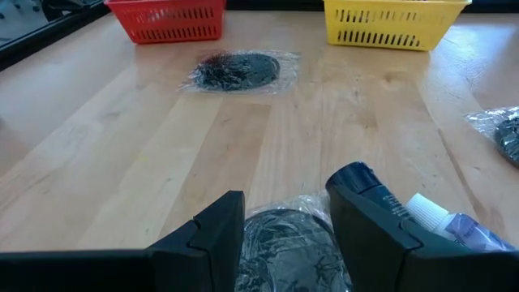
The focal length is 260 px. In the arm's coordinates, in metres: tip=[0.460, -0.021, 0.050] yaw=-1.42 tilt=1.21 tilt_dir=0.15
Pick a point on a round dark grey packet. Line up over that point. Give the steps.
Round dark grey packet: pixel (290, 259)
Spot straight below the gripper: (282, 252)
Offset right in the picture ≈ 0.004 m
Offset up in the picture ≈ -0.005 m
Picture right, in the arm's axes = (cos(yaw), sin(yaw)) = (cos(-1.42), sin(-1.42)) = (0.150, -0.989)
Picture up, in the arm's axes = (-sin(yaw), cos(yaw)) = (0.989, 0.150)
Move = offset right * picture right + offset up * picture up = 0.004 * (0.150, -0.989) + (-0.005) * (0.989, 0.150) = (-0.004, -0.005) m
Goal = tip + move = (0.460, -0.021) + (-0.004, -0.005) = (0.456, -0.026) m
Length of the move = sqrt((-0.004)^2 + (-0.005)^2) = 0.006 m
Lined up to begin with (within 0.02 m)? 0.006 < 0.02, so yes
